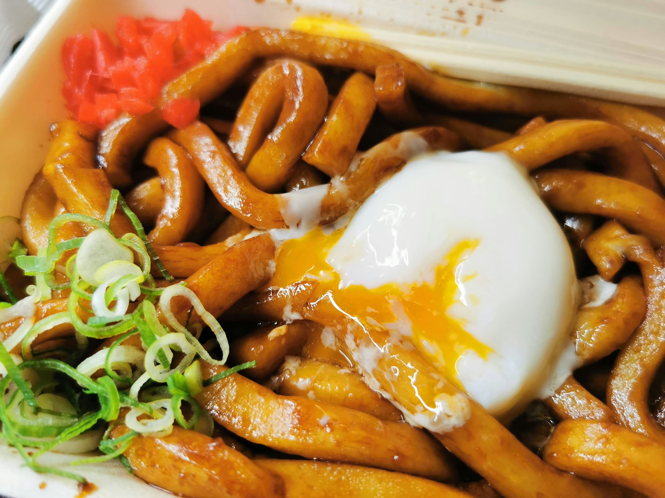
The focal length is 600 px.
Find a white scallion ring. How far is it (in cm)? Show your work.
Position in the image: (203, 317)
Edge pixels: (165, 288), (226, 359)
Size in the image = sqrt((226 - 165)^2 + (359 - 288)^2) = 94 px
Physical size: about 1.6 cm
Depth = focal length * physical size / size in the image = 600 * 1.6 / 94 = 10.2 cm
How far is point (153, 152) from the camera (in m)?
0.13
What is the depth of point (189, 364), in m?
0.10
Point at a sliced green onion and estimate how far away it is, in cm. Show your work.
Position in the image: (143, 238)
Edge pixels: (118, 192), (169, 280)
Size in the image = sqrt((169 - 118)^2 + (280 - 192)^2) = 102 px
Physical size: about 1.9 cm
Depth = focal length * physical size / size in the image = 600 * 1.9 / 102 = 11.2 cm
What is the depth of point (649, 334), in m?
0.11
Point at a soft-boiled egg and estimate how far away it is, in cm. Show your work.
Position in the image: (452, 273)
Edge pixels: (316, 228), (569, 332)
Size in the image = sqrt((569 - 316)^2 + (332 - 228)^2) = 274 px
Physical size: about 5.1 cm
Depth = focal length * physical size / size in the image = 600 * 5.1 / 274 = 11.2 cm
